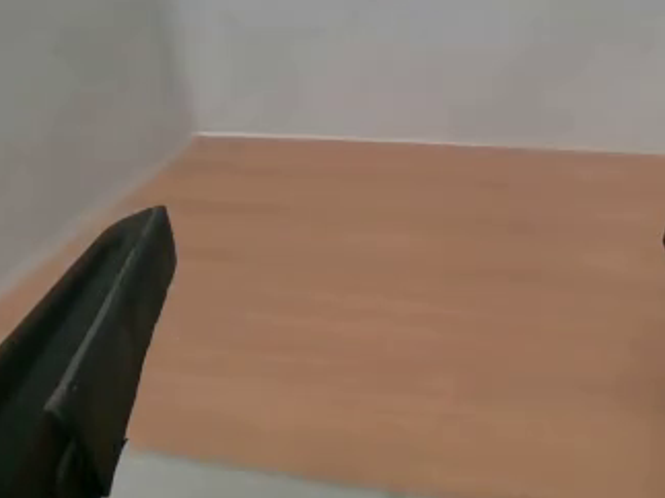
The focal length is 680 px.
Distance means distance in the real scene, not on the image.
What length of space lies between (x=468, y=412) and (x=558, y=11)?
0.563m

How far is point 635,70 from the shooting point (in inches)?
32.64

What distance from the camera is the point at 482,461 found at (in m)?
0.444

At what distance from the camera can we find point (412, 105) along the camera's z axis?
938mm

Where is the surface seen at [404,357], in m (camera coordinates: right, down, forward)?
(0.060, 0.089, 0.547)

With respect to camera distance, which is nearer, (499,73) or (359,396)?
(359,396)

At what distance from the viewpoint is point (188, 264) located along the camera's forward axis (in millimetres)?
699

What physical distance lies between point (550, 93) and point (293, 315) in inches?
19.57

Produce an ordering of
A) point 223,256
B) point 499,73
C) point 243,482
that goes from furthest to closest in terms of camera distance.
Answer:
point 499,73 → point 223,256 → point 243,482

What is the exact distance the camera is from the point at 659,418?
1.524ft

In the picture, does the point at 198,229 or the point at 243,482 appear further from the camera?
the point at 198,229

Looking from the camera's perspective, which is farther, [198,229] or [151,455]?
[198,229]

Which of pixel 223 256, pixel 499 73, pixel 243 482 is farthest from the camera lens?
pixel 499 73

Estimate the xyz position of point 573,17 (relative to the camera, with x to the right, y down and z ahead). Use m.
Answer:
(0.301, -0.289, 0.816)

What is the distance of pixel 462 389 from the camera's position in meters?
0.508

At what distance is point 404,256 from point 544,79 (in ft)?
1.167

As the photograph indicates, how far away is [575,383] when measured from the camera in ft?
1.656

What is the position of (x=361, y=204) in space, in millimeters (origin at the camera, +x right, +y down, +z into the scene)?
(36, -53, 795)

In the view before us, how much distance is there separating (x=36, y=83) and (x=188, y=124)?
1.015ft

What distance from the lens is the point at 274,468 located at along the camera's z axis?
0.460m

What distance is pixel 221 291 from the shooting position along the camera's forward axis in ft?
2.150

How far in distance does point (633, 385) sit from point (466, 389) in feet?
0.422

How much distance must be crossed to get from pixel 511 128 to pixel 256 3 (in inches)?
15.36
